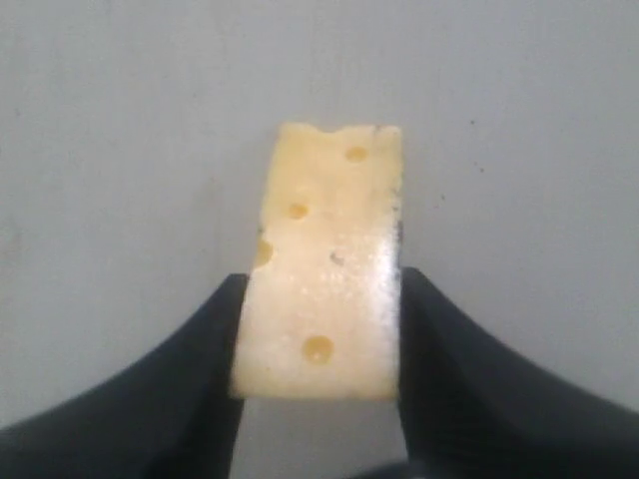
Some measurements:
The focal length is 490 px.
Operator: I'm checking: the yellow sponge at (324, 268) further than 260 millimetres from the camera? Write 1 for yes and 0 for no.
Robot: 0
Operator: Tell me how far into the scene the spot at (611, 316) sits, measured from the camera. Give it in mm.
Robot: 133 millimetres
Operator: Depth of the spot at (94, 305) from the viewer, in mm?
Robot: 143 millimetres
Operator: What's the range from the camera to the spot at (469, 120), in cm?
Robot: 13.5 centimetres
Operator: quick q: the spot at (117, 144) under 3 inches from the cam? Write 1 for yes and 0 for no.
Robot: 0
